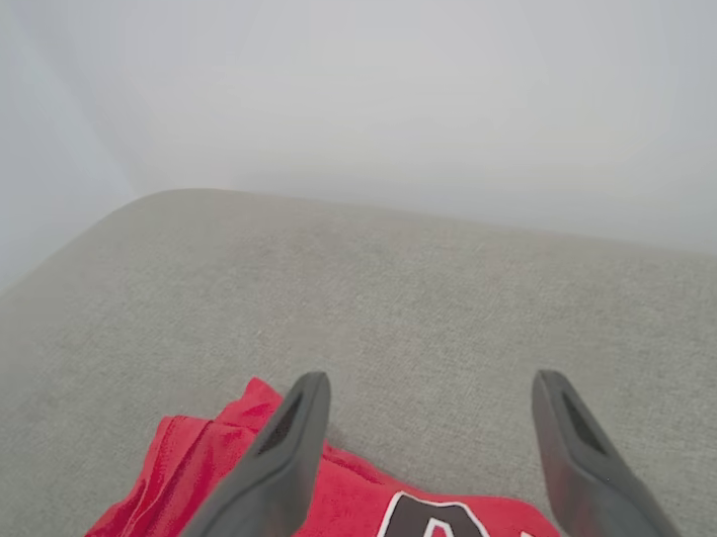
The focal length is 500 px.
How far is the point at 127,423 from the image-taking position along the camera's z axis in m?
0.381

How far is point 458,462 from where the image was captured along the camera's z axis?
10.75 inches

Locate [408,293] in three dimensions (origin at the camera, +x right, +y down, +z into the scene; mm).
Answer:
(40, 20, 396)

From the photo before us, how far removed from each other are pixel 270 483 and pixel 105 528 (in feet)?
0.679

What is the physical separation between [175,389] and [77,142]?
32.48 inches

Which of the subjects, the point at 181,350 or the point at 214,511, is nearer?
the point at 214,511

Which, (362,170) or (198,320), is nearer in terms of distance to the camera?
(198,320)

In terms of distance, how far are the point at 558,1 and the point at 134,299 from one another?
19.02 inches

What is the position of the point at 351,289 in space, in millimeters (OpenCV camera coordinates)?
(-5, 18, 418)

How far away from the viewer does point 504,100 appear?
533 millimetres

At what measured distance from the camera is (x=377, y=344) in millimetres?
361

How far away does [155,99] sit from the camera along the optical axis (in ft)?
2.843

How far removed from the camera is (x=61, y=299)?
1.798 feet

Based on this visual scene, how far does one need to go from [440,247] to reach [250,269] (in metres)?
0.179

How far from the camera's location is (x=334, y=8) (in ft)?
1.883

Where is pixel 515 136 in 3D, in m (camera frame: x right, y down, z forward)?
(0.176, -0.149, 0.551)

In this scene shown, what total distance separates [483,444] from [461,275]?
15.7 cm

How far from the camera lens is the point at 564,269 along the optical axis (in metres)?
0.377

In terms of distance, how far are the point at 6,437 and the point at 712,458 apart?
1.628 feet

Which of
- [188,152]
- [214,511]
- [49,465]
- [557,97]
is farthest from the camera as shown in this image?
[188,152]

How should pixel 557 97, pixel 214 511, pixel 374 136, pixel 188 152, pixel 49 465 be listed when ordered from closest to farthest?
pixel 214 511
pixel 49 465
pixel 557 97
pixel 374 136
pixel 188 152

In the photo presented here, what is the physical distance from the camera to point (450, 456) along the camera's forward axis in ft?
0.909

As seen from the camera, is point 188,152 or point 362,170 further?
point 188,152
